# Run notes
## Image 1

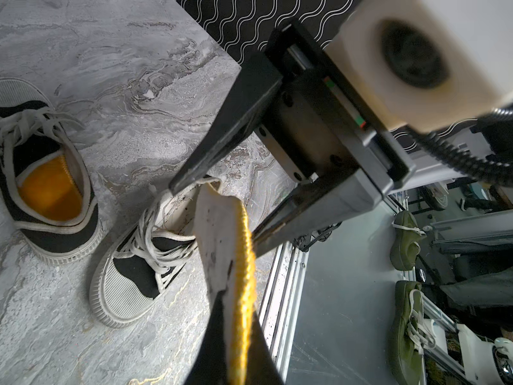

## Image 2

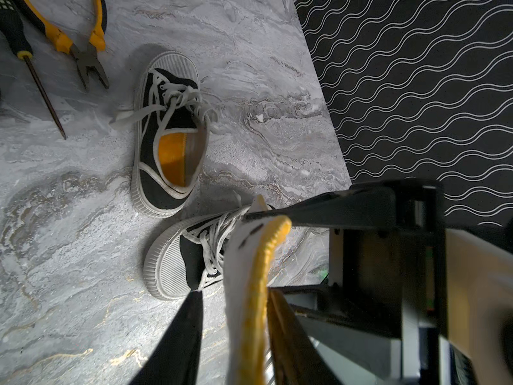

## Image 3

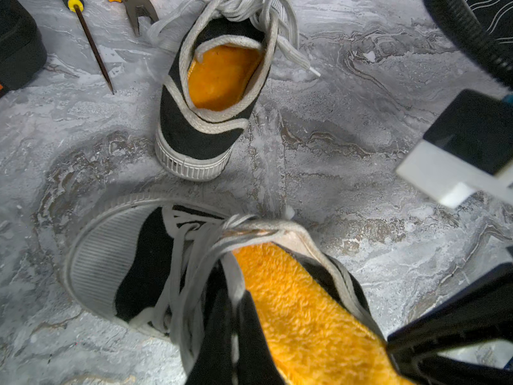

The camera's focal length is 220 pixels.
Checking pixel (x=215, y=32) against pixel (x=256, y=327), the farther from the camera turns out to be pixel (x=215, y=32).
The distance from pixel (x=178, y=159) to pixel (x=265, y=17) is 13.3 cm.
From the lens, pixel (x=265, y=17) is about 17.4 cm away.
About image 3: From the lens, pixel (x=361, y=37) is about 33.0 cm away.
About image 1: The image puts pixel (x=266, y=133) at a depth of 15.4 cm.
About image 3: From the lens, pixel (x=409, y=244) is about 28.2 cm away.
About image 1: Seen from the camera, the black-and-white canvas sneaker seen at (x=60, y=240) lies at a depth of 22.2 cm.
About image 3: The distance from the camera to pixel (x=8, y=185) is 16.5 cm.
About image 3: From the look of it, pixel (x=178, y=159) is 17.4 cm from the camera.
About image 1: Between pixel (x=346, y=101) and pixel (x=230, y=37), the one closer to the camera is pixel (x=346, y=101).
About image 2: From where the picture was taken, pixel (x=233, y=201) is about 40.6 cm away.
